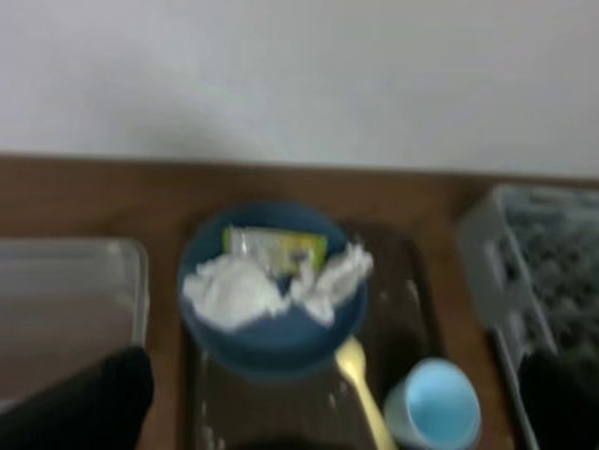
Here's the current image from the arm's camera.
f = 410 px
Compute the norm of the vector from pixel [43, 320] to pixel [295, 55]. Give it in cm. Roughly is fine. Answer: Roughly 37 cm.
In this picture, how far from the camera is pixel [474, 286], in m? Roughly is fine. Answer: Roughly 0.53 m.
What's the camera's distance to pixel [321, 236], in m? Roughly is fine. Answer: Roughly 0.49 m.
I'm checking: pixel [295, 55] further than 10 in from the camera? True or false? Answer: True.
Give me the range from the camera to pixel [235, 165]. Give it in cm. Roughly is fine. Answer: Roughly 57 cm.
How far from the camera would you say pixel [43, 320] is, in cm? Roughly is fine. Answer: Roughly 42 cm.
